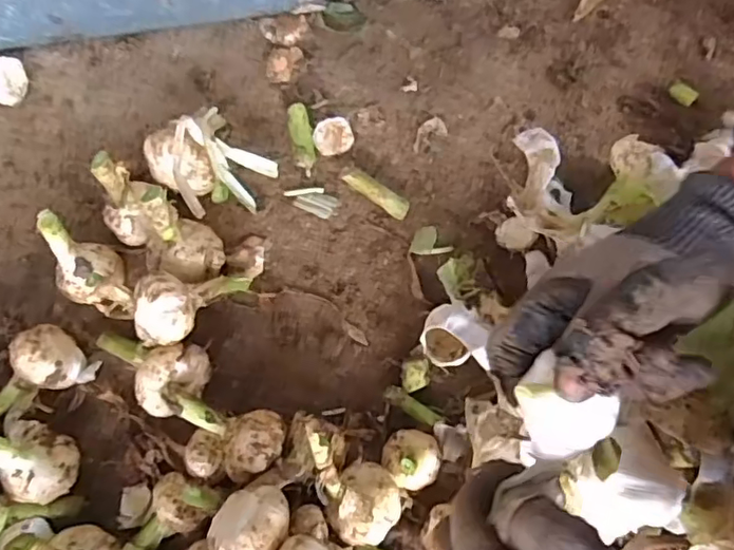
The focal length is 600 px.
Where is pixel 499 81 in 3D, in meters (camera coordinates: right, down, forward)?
(0.127, -0.185, 0.597)

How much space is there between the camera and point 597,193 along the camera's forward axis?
552 mm

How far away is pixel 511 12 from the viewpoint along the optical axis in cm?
62.3

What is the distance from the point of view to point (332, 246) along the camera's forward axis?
0.537m

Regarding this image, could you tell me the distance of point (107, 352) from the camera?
501 millimetres

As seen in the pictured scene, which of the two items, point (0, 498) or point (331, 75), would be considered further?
point (331, 75)

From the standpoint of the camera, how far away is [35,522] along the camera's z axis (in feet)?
1.477

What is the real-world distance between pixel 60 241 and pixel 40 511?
0.678 feet

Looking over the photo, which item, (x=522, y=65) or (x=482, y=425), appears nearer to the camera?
(x=482, y=425)

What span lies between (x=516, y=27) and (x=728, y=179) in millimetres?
366

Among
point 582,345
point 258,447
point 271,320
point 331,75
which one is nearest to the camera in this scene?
point 582,345

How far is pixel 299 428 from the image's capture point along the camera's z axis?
446mm

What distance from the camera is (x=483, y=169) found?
22.04 inches

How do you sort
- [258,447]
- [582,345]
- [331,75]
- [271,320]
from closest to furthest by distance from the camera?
[582,345]
[258,447]
[271,320]
[331,75]

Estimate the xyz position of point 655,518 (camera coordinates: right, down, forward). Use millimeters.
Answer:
(193, 163, 393)

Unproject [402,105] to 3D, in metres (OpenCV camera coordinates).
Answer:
(0.034, -0.161, 0.587)

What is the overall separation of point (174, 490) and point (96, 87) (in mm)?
397

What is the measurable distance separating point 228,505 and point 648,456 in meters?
0.272

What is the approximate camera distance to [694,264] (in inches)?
11.29

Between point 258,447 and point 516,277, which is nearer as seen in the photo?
point 258,447

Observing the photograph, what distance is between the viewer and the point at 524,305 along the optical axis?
1.052 ft

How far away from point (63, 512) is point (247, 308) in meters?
0.212

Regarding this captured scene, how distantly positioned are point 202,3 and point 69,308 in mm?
307
